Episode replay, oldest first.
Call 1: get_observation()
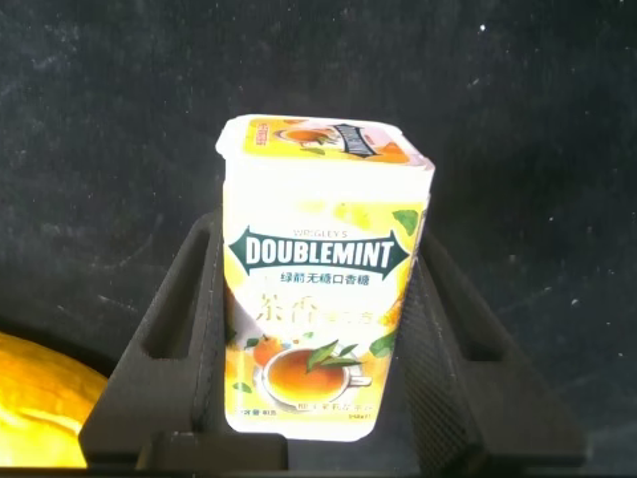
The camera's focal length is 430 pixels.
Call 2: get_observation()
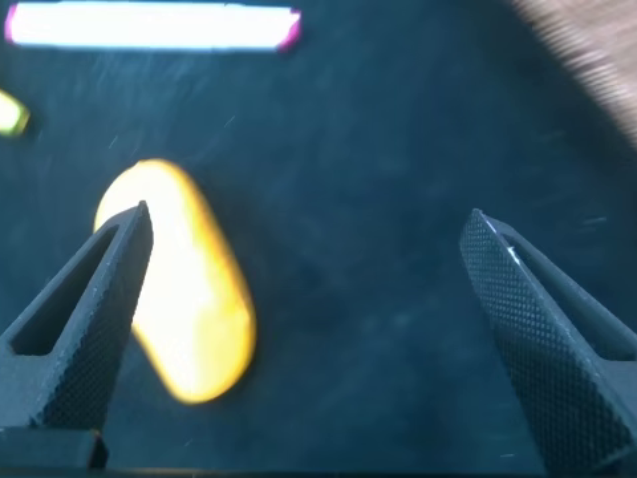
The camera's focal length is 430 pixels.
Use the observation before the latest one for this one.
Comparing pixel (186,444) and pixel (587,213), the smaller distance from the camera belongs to pixel (186,444).
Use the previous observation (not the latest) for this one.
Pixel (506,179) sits 4.8 in from the camera.
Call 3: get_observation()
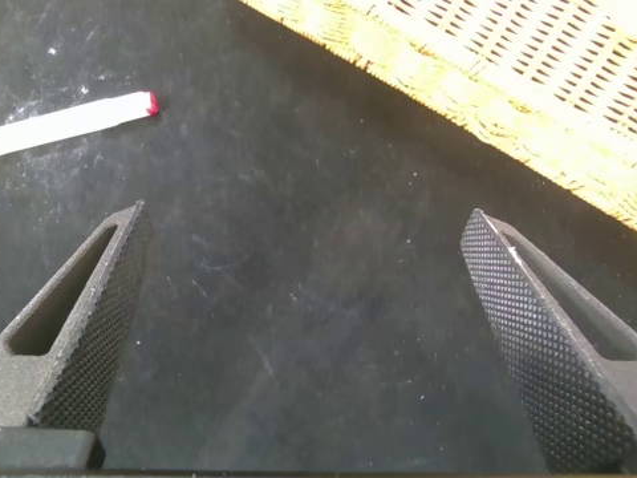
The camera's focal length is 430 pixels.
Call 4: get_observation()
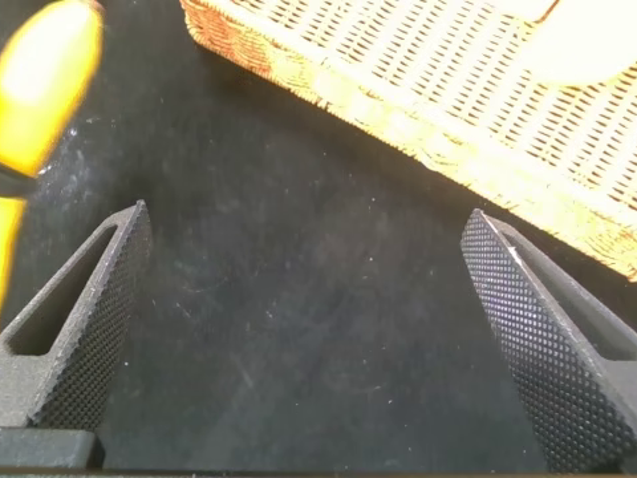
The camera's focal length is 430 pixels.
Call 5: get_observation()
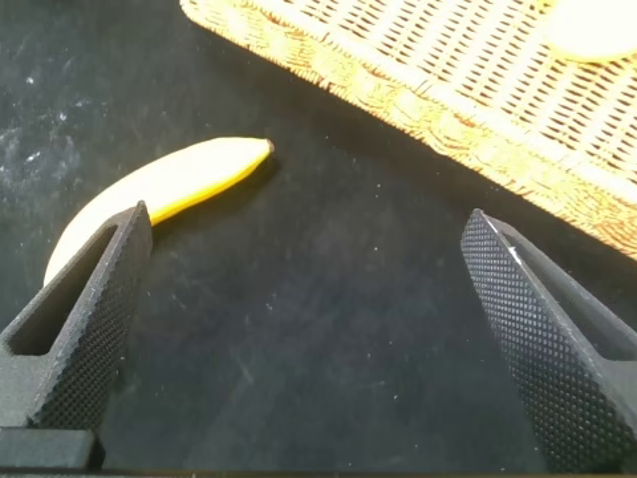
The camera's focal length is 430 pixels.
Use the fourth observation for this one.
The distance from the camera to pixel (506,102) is 11.8 in.
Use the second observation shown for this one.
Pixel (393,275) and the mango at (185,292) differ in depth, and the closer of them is the mango at (185,292).
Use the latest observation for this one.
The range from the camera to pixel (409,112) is 9.9 in.
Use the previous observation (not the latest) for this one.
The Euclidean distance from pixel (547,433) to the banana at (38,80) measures 9.5 in.
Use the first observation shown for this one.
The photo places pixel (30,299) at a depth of 5.4 in.
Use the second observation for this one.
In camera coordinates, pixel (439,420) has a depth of 9.3 in.
